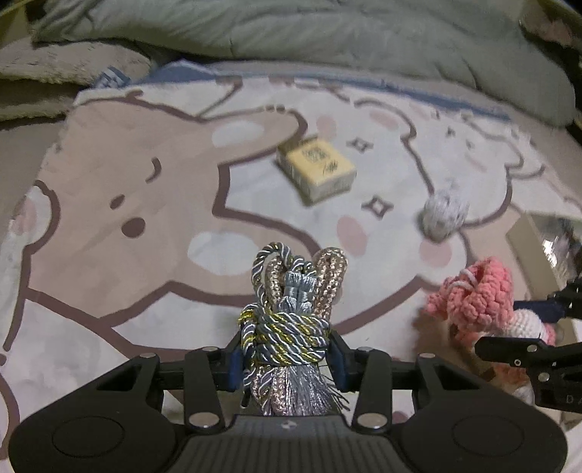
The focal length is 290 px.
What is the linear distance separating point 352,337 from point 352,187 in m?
0.162

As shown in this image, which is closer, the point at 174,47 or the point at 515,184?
the point at 515,184

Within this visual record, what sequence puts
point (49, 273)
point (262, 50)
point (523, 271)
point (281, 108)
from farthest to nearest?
point (262, 50) → point (281, 108) → point (523, 271) → point (49, 273)

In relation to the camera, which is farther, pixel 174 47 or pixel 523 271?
pixel 174 47

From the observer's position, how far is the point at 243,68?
0.477 meters

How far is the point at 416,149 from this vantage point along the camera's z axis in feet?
1.201

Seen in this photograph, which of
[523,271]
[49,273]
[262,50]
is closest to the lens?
[49,273]

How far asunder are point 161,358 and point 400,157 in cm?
35.4

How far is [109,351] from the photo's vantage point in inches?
6.93

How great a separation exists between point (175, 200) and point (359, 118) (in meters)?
0.278

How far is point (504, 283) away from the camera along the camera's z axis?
6.04 inches

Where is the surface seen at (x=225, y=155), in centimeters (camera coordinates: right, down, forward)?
(-7.5, -9.4, 31.4)

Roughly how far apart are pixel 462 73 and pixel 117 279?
89.4 centimetres

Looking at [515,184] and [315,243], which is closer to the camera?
[315,243]

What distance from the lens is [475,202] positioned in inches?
12.85

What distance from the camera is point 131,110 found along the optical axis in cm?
33.1

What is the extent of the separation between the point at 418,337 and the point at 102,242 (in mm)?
303

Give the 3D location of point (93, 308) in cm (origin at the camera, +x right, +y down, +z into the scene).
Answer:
(-16.8, 5.6, 19.3)

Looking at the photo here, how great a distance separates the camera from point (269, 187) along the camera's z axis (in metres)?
0.293

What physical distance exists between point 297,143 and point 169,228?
0.162 m

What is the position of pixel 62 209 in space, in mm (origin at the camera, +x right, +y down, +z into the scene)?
(-254, -38, 241)

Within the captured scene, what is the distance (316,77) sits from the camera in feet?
1.464

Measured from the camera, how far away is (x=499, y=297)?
14.9 cm
